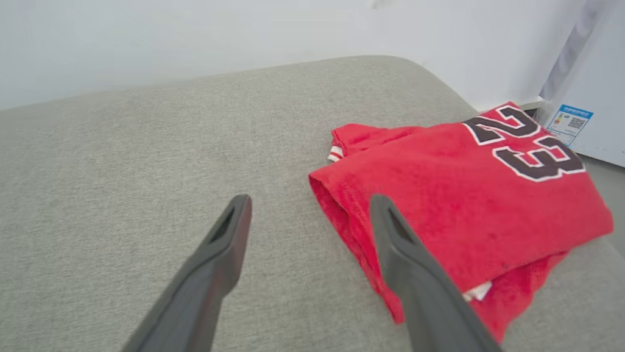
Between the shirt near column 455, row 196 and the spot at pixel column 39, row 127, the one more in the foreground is the shirt near column 455, row 196.
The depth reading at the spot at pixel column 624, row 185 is 680 millimetres.
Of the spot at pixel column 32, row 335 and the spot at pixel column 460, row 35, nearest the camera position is the spot at pixel column 32, row 335.
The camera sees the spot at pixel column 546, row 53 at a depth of 749 millimetres.
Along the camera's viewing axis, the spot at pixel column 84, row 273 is 196 millimetres out.
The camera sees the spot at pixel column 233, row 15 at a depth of 549 millimetres.
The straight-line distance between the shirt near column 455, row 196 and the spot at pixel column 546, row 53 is 805 millimetres.
